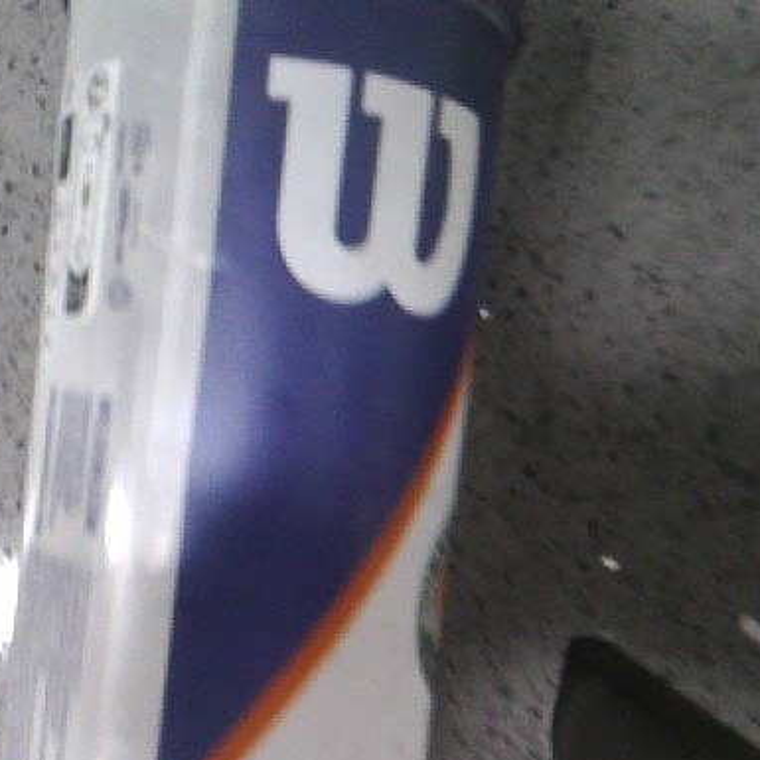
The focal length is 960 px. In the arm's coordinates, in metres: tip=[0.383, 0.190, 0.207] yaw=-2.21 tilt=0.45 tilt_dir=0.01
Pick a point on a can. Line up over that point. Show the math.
Can: at (275, 162)
Spot straight below the gripper: (267, 715)
Offset right in the image ≈ 0.005 m
Offset up in the image ≈ 0.064 m
Image right, in the arm's axes = (cos(yaw), sin(yaw)) = (cos(-2.21), sin(-2.21)) = (-0.597, -0.803)
Image up, in the arm's axes = (-sin(yaw), cos(yaw)) = (0.803, -0.597)
Move = offset right × image right + offset up × image up = 0.005 × (-0.597, -0.803) + 0.064 × (0.803, -0.597) = (0.048, -0.042) m
Target = tip + move = (0.383, 0.190) + (0.048, -0.042) = (0.431, 0.148) m
Length of the move = √(0.048² + (-0.042)²) = 0.064 m
Lined up to begin with (within 0.02 m)? 0.064 ≥ 0.02, so no
